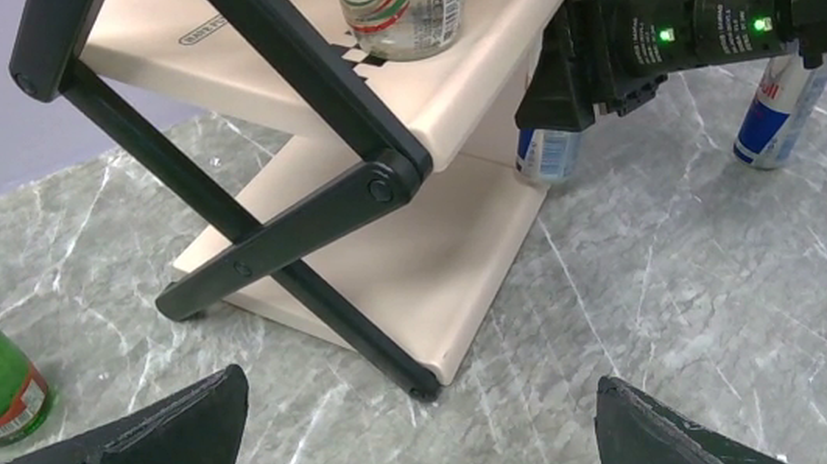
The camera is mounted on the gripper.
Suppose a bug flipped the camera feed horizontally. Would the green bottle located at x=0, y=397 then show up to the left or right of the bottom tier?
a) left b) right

b

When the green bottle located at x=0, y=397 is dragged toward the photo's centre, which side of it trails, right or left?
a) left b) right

a

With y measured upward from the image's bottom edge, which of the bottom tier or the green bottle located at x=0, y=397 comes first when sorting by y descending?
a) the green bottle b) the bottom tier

b

